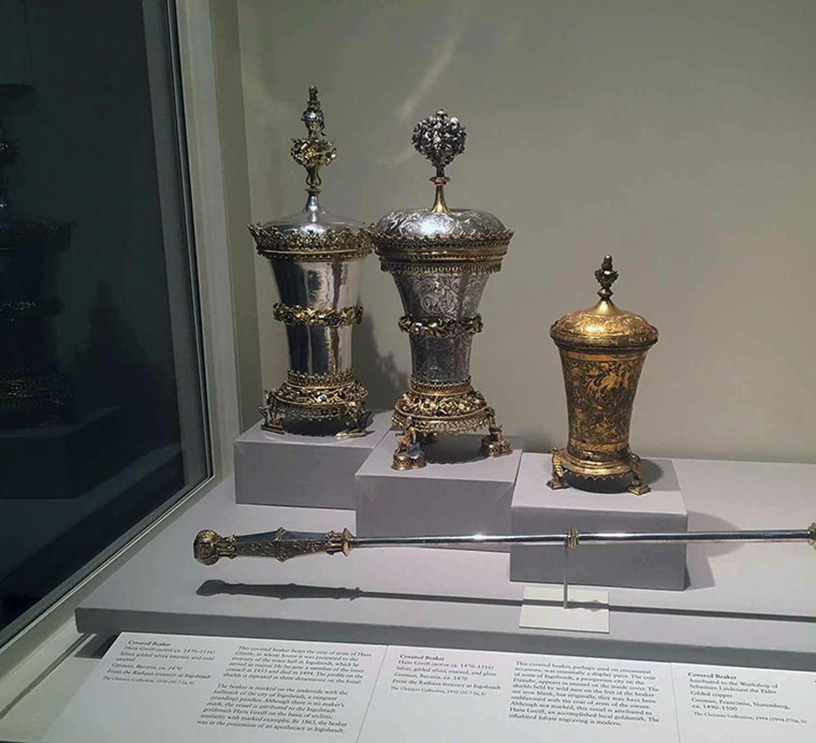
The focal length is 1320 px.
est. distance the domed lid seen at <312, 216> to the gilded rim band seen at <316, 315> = 0.1 metres
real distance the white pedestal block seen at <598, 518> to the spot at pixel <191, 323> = 0.6 metres
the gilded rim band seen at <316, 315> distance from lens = 1.4 metres
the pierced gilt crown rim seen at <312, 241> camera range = 1.3 metres
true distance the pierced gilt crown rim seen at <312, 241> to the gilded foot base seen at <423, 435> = 0.2 metres
